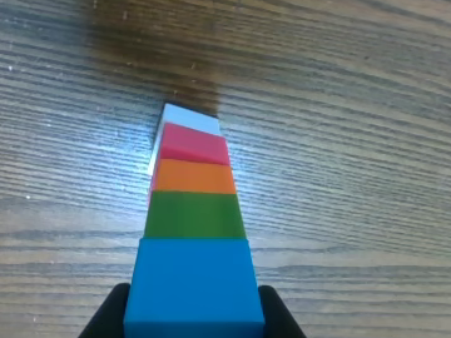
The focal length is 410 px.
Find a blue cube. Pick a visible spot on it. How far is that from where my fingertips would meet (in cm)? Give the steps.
Where the fingertips would meet: at (192, 309), depth ≈ 9.9 cm
Blue cube: at (194, 322), depth ≈ 7.8 cm
Ahead = object depth − fingertip depth = 7.8 − 9.9 = -2.1 cm
Right of the fingertips ≈ 0.0 cm
Down from the fingertips ≈ -0.4 cm
Straight-line distance = √(ahead² + right² + down²) = √((-2.1)² + 0.0² + (-0.4)²) = 2.1 cm
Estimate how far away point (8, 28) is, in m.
0.175
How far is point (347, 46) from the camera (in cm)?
18.1
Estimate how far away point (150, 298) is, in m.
0.081
